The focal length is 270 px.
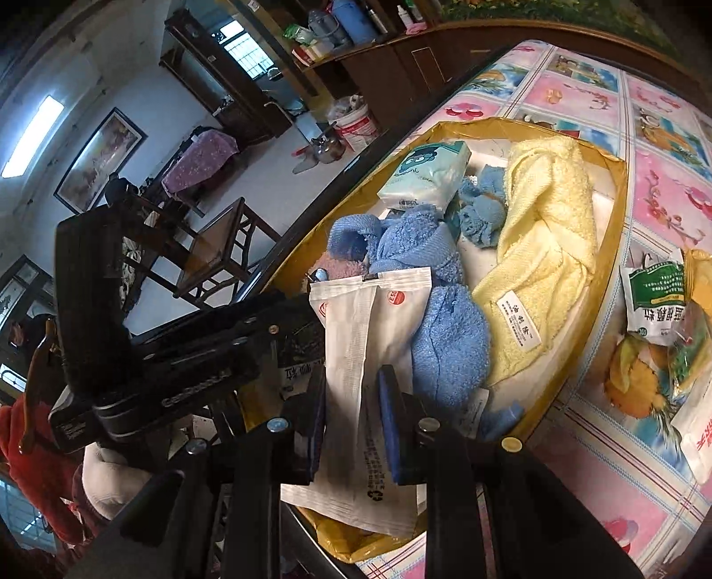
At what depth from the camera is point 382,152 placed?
0.289 metres

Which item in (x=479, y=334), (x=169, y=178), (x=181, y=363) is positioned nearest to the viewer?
(x=181, y=363)

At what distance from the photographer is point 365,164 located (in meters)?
0.292

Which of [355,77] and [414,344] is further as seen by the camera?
[355,77]

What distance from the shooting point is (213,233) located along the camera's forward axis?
1.159m

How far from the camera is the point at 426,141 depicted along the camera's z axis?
217mm

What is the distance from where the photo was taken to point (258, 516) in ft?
0.142

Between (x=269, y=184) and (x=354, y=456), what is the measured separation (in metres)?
2.601

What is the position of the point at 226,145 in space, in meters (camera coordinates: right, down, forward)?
(-1.569, -1.945, 2.747)

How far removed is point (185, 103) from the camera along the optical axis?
3.057 meters

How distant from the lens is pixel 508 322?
0.128 metres

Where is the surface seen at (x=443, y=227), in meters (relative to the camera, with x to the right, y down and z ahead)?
(0.051, -0.041, 0.143)

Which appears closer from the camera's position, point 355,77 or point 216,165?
point 355,77

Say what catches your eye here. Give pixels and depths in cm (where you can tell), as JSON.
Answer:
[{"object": "tissue pack", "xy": [427, 174], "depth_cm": 17.4}, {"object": "long white packet", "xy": [356, 356], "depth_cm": 11.1}, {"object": "blue towel", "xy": [445, 339], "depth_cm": 12.5}, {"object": "gold-rimmed box", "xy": [619, 214]}, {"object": "yellow towel", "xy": [552, 209], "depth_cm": 11.3}]

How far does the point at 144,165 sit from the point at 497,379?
525.6 cm

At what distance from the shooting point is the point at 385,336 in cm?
12.1

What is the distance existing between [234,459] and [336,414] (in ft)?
0.157

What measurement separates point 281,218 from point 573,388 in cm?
195.2
